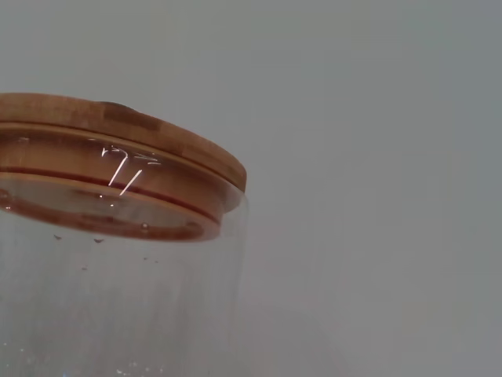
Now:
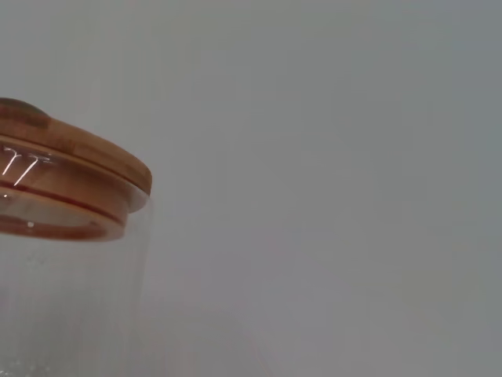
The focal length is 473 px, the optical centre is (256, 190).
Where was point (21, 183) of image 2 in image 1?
[134, 185]
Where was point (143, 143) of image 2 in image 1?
[223, 141]
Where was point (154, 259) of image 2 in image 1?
[236, 258]
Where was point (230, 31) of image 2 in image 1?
[310, 26]
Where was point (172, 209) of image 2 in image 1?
[253, 207]
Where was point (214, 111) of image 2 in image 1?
[294, 108]
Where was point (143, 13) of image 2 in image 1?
[222, 11]
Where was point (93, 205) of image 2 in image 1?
[196, 206]
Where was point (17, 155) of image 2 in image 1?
[128, 156]
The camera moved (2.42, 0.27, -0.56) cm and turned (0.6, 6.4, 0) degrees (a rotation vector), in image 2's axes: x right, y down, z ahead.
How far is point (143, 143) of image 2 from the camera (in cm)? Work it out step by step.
Match in image 1: (223, 141)
Lens distortion: small
Without the rotation = (223, 141) rotated by (-0.6, -6.4, 0) degrees = (169, 145)
Disparity in x = 169 - 143 = 26 px
Pixels from centre = 169 - 256 = -87 px
Depth = (focal length · move right - pixels from centre · move ahead) / disparity = (473 · 2.42 - (-87) · (-0.56)) / 26 = (1144.66 - 48.72) / 26 = 1095.94 / 26 = 42.2 cm
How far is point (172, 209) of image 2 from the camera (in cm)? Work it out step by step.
Match in image 1: (253, 207)
Lens distortion: small
Without the rotation = (253, 207) rotated by (-0.6, -6.4, 0) degrees = (200, 212)
Disparity in x = 200 - 172 = 28 px
Pixels from centre = 200 - 256 = -56 px
Depth = (focal length · move right - pixels from centre · move ahead) / disparity = (473 · 2.42 - (-56) · (-0.56)) / 28 = (1144.66 - 31.36) / 28 = 1113.3 / 28 = 39.8 cm
